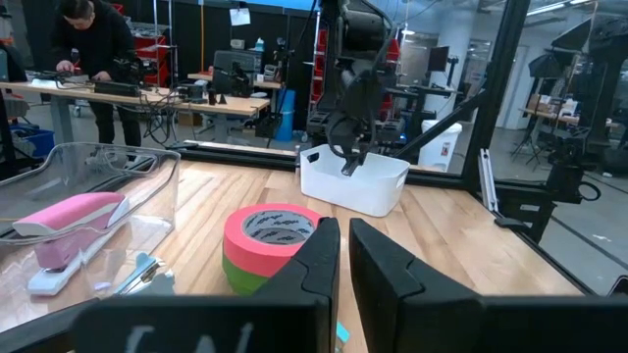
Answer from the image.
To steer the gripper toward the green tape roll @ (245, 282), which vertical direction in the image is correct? down
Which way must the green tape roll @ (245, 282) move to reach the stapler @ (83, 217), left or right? left
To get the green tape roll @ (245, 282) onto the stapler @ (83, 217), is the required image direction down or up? up
